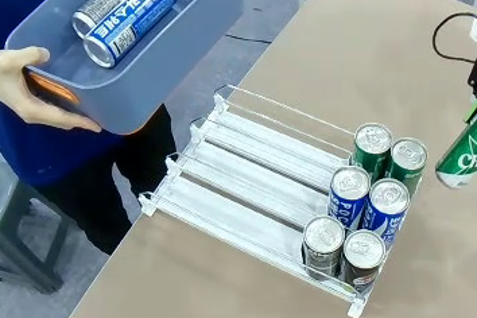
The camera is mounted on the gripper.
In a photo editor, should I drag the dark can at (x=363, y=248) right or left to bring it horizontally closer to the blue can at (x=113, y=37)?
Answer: Left
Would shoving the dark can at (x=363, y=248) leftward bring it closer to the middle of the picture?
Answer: Yes
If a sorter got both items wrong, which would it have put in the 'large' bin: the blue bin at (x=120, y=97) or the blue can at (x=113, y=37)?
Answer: The blue can
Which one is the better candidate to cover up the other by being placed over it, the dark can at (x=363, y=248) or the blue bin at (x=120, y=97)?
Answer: The blue bin
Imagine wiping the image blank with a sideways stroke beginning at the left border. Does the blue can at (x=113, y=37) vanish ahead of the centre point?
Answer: Yes
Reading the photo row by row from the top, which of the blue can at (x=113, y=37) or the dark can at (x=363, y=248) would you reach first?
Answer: The blue can
